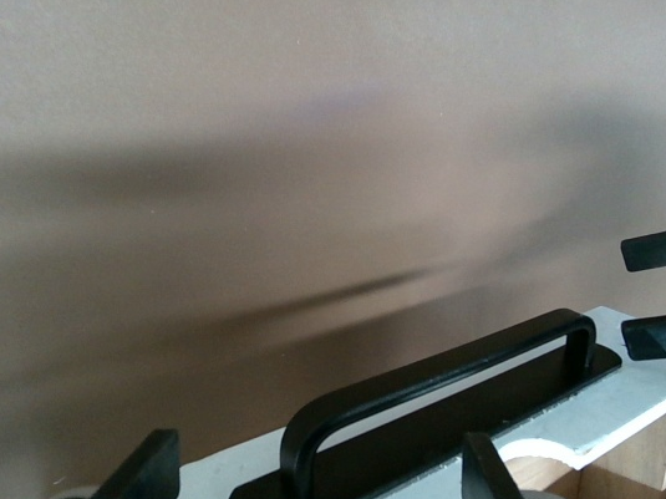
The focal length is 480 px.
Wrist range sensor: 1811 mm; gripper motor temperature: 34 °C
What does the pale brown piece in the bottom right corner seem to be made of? It seems to be made of wood.
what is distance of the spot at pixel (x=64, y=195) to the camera 23.7 centimetres.
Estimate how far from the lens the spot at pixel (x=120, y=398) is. 28.0 centimetres.
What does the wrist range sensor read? 1811 mm
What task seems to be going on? Reaching for or grasping a handle
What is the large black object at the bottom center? It is a black handle with a flat backing plate, mounted on a whitish surface.
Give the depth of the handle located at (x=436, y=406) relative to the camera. 22.3 centimetres.
